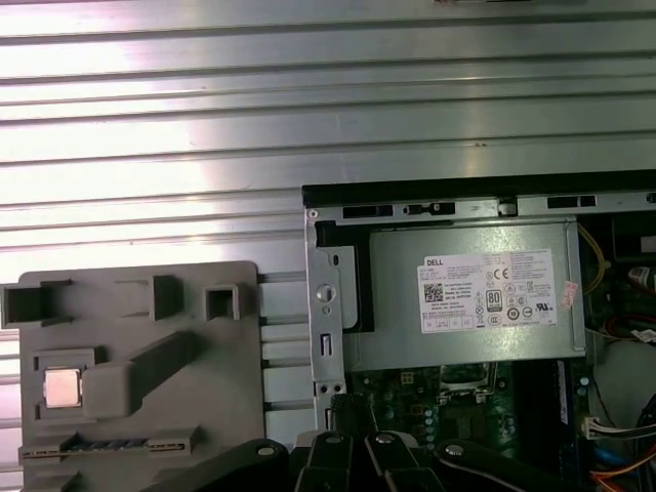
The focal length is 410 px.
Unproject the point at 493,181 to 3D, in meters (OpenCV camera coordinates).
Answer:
(0.089, -0.037, 0.217)

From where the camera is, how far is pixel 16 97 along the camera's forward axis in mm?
383

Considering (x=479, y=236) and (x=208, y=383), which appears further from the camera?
(x=208, y=383)

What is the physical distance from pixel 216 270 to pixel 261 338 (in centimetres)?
7.6

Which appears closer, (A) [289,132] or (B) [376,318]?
(B) [376,318]

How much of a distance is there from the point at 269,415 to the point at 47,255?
0.256 metres

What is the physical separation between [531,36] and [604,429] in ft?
1.210

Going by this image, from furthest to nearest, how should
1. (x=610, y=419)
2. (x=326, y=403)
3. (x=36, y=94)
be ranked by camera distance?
(x=36, y=94) → (x=610, y=419) → (x=326, y=403)

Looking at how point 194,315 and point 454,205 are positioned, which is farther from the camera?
point 194,315

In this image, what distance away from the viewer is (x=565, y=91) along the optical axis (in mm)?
396

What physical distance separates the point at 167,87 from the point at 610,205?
375 mm

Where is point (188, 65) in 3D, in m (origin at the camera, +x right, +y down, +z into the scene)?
(-0.135, -0.179, 0.388)

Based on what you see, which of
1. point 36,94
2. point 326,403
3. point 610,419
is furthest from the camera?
point 36,94

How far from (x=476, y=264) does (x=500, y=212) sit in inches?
1.24

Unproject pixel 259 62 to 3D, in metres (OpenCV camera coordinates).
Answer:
(-0.066, -0.183, 0.389)

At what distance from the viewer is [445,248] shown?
0.226 metres

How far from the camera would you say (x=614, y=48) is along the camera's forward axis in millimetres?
399

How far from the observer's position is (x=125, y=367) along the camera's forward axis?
0.770 feet

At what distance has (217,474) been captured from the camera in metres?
0.091

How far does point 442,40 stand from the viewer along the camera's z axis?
15.54 inches

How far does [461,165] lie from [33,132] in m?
0.411

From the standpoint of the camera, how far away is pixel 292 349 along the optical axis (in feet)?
1.246

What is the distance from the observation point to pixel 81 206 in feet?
1.247
